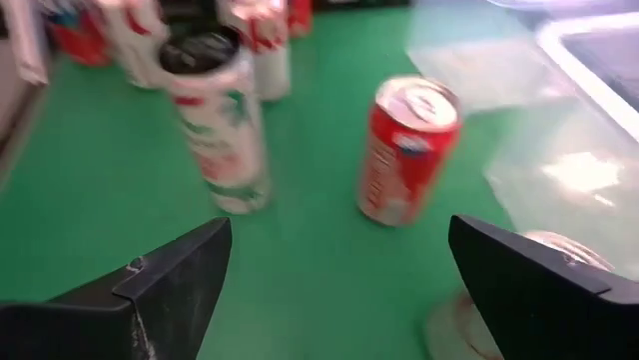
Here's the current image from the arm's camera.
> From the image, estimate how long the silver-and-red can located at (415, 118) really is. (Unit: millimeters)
125 mm.
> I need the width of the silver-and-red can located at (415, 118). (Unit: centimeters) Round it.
6 cm.
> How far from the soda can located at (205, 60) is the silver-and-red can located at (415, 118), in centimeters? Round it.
14 cm.
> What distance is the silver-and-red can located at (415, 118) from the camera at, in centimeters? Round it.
21 cm.
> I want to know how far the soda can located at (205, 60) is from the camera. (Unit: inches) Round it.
8 in.
